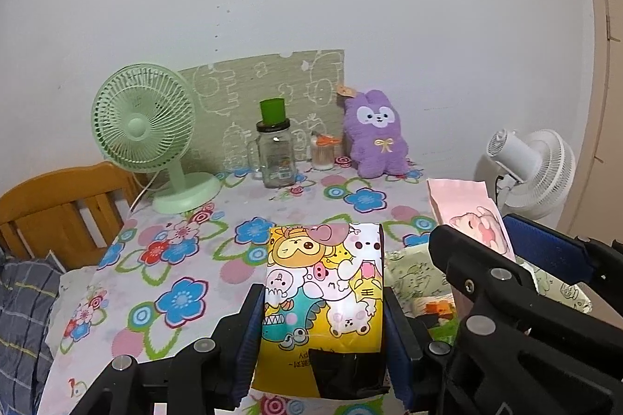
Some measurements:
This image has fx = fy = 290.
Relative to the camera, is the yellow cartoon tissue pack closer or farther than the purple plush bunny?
Closer.
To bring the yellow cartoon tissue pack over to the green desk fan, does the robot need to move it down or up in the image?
Up.
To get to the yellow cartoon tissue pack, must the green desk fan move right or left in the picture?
Right.
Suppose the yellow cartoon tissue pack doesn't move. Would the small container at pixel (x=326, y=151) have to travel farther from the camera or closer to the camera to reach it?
Closer.
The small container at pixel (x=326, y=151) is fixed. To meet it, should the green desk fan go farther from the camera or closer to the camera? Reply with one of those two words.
Farther.
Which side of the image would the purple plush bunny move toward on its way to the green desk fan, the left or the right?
Left.
